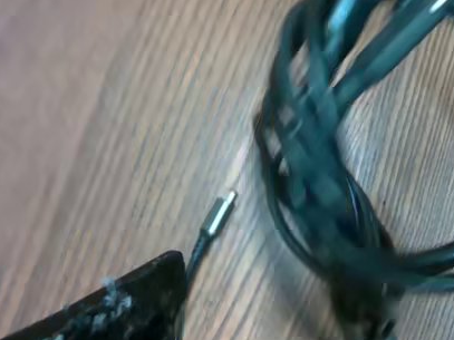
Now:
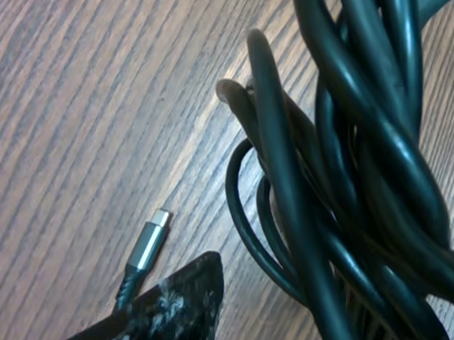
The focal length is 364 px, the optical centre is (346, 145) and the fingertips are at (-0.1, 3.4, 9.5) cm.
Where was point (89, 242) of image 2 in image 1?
[175, 223]
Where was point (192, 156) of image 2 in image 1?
[248, 152]
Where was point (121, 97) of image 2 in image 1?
[190, 109]
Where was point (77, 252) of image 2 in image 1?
[167, 230]
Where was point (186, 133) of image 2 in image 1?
[242, 134]
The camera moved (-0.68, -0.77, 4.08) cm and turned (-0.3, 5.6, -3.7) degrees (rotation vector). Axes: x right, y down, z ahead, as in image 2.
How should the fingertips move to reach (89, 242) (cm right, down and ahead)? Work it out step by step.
Same point in image 1: (175, 223)
Lens distortion: small
Without the rotation = (175, 223) rotated by (0.3, -5.6, 3.7) degrees = (125, 212)
Disparity in x = 125 − 89 = 36 px
Pixels from centre = 125 − 346 = -221 px
Depth = (focal length × move right − pixels from centre × move ahead) / disparity = (364 × (-0.68) − (-221) × 4.08) / 36 = (-247.52 − (-901.68)) / 36 = 654.16 / 36 = 18.2 cm
Right of the camera ≈ -13.0 cm
Down from the camera ≈ 4.9 cm
Offset = (right, down, depth) − fingertips = (-13.0, 4.9, 18.2) − (-0.1, 3.4, 9.5) = (-12.9, 1.5, 8.7) cm
Between the fingers? no
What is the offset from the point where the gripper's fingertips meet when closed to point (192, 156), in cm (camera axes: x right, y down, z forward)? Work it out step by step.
Same point in image 1: (248, 152)
Lens distortion: small
Without the rotation = (248, 152) rotated by (0.3, -5.6, 3.7) degrees = (209, 143)
Disparity in x = 209 − 192 = 17 px
Pixels from centre = 209 − 346 = -137 px
Depth = (focal length × move right − pixels from centre × move ahead) / disparity = (364 × (-0.68) − (-137) × 4.08) / 17 = (-247.52 − (-558.96)) / 17 = 311.44 / 17 = 18.3 cm
Right of the camera = (x − centre x) × depth / focal length = (192 − 346) × 18.3 / 364 = -7.7 cm
Down from the camera = (y − centre y) × depth / focal length = (156 − 145) × 18.3 / 364 = 0.6 cm
Offset = (right, down, depth) − fingertips = (-7.7, 0.6, 18.3) − (-0.1, 3.4, 9.5) = (-7.6, -2.8, 8.8) cm
Between the fingers? no
